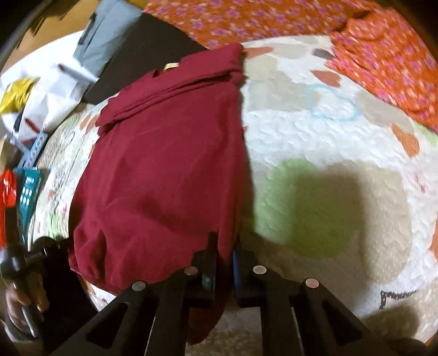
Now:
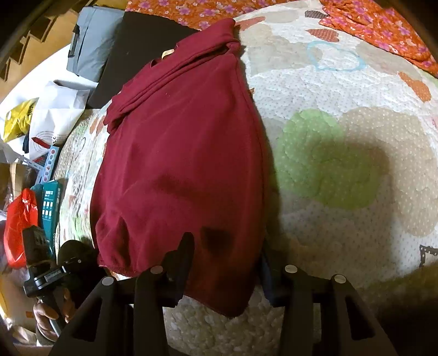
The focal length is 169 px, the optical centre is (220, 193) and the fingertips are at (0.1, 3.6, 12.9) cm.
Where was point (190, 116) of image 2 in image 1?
[181, 143]
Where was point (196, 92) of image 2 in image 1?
[191, 119]
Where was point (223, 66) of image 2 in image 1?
[223, 96]
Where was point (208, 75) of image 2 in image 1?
[206, 102]
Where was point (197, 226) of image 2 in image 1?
[174, 255]
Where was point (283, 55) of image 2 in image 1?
[282, 94]
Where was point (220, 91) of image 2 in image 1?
[215, 122]
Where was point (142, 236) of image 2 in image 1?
[120, 253]
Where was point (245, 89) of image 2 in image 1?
[239, 126]
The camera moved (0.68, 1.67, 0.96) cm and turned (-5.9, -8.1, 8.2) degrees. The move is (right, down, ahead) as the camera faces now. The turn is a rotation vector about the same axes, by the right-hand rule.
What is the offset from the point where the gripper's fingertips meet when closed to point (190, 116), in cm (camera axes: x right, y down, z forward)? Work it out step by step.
Match in image 1: (181, 143)
Lens distortion: too large to triangulate
Estimated depth ≈ 17.9 cm
Right of the camera ≈ -3.4 cm
Down from the camera ≈ -8.9 cm
From the fingertips = (right, down, depth) - fingertips = (-3.4, -8.9, 17.9) - (0.1, 3.6, 12.9) = (-3.5, -12.5, 5.0) cm
Is that point where the fingertips would close? no
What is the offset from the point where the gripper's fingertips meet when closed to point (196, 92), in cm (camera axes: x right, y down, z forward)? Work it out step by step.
Match in image 1: (191, 119)
Lens distortion: too large to triangulate
Estimated depth ≈ 19.1 cm
Right of the camera ≈ -3.2 cm
Down from the camera ≈ -13.2 cm
From the fingertips = (right, down, depth) - fingertips = (-3.2, -13.2, 19.1) - (0.1, 3.6, 12.9) = (-3.3, -16.8, 6.2) cm
Is that point where the fingertips would close? no
